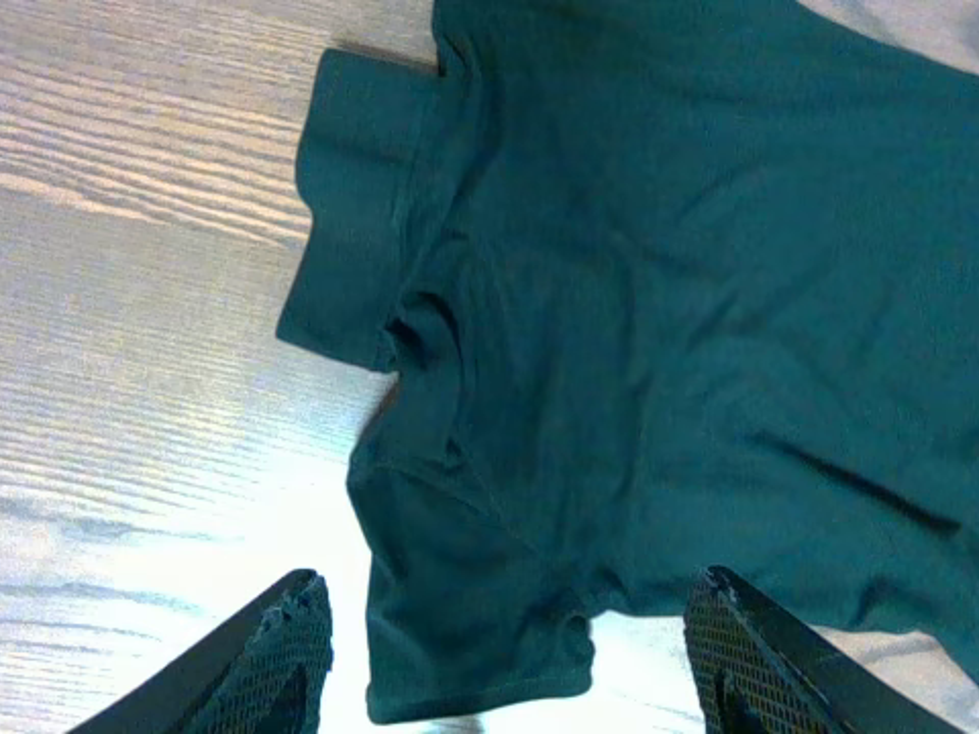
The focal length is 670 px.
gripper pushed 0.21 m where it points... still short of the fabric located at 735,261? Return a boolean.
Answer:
True
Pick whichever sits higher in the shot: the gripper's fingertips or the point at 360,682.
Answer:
The gripper's fingertips
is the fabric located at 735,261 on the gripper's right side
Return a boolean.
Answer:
True
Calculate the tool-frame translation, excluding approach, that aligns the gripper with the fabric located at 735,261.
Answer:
Right: 0.152 m and down: 0.061 m
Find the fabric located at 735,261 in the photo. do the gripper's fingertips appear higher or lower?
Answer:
Lower
